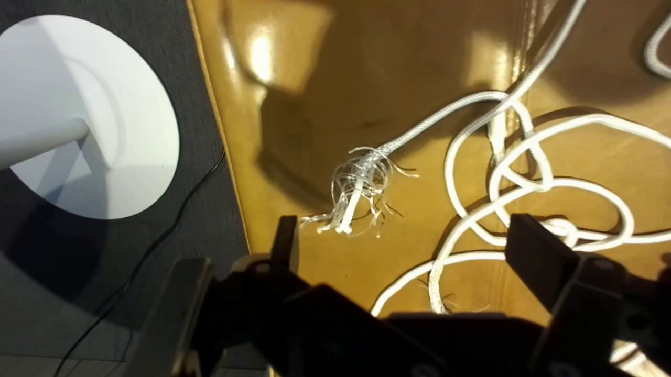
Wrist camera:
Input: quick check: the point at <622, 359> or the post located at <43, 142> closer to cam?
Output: the point at <622, 359>
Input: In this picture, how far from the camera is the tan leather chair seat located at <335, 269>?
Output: 334 mm
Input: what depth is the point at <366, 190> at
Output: 302 mm
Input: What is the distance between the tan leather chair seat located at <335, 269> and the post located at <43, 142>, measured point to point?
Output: 970 mm
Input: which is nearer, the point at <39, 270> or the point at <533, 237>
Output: the point at <533, 237>
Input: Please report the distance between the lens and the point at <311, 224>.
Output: 318 mm
